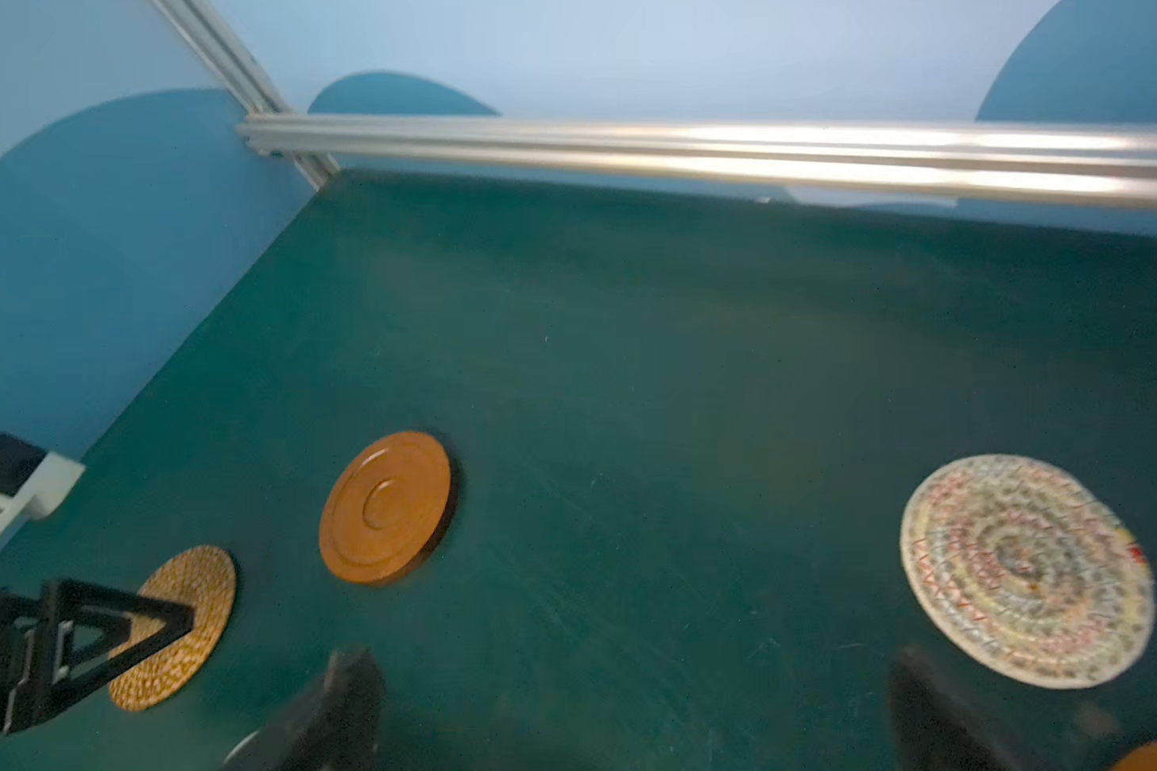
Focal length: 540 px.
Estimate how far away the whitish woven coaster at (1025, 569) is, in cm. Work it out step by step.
Physical span ≈ 10.4 cm
Edge pixels: (956, 644), (1099, 501)
Span in the image = √((1099 - 956)² + (644 - 501)²) = 202 px
Distance from the camera = focal length · physical span / span in the image = 540 · 10.4 / 202 = 27.8 cm
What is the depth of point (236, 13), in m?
0.60
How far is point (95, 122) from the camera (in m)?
0.55
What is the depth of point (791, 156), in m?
0.38
